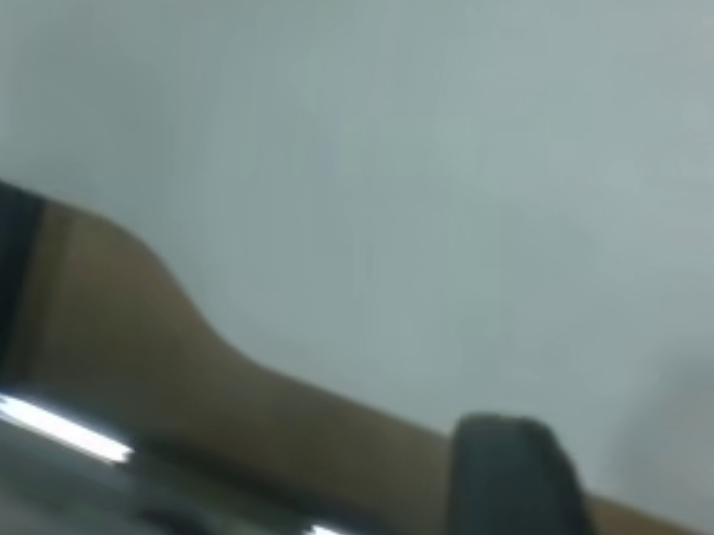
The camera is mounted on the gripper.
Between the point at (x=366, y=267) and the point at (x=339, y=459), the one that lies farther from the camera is the point at (x=339, y=459).
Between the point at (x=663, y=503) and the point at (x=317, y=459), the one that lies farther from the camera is the point at (x=317, y=459).
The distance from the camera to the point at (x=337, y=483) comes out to 135 centimetres.
